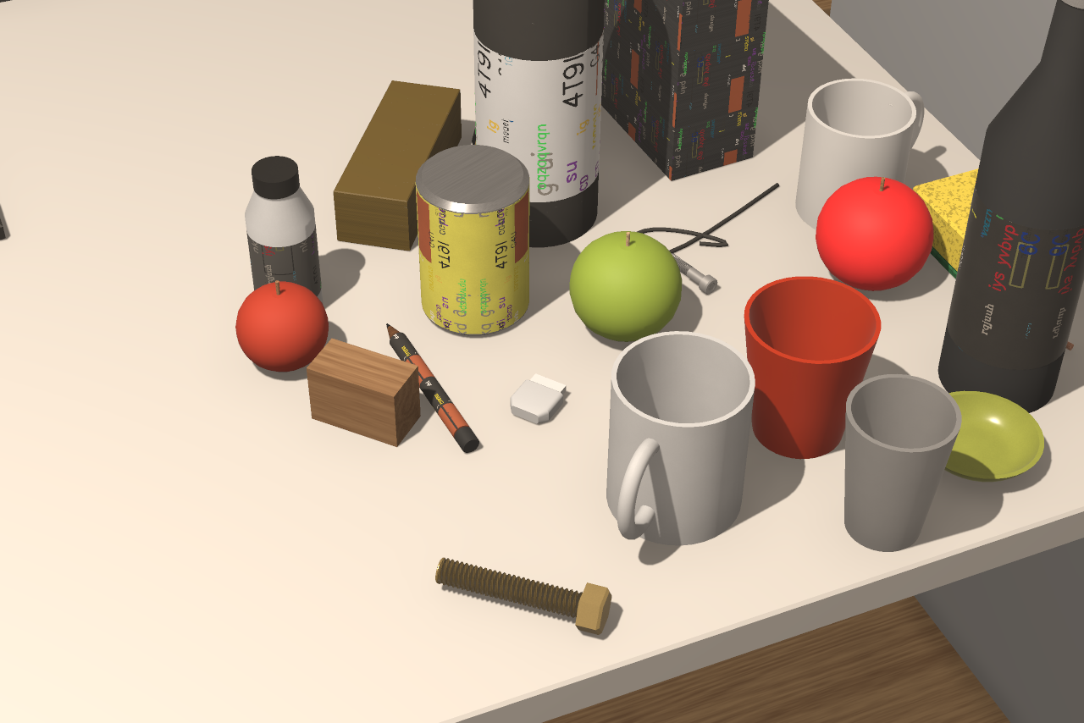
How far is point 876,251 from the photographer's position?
3.951 feet

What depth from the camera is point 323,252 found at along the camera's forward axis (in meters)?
1.281

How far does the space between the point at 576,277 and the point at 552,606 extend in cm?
25.6

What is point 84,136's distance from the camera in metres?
1.388

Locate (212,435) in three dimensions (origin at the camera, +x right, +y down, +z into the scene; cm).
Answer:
(-20.8, 4.7, 114.0)

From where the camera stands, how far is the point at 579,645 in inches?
39.92

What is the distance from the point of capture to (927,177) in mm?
1355

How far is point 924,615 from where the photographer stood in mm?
2092

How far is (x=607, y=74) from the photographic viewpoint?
1.396 m

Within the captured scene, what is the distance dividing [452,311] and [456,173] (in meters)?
0.094

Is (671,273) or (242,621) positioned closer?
(242,621)

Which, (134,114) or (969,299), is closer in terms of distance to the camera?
(969,299)

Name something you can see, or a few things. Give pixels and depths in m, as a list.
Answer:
- can [473,239]: 1.155 m

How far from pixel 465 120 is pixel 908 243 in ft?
1.253

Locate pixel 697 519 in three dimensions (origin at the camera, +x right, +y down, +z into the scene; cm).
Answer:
(9.1, 9.3, 105.9)

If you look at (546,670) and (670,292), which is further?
(670,292)

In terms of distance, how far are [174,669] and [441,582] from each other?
6.16 inches

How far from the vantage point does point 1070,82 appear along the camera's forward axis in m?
1.017
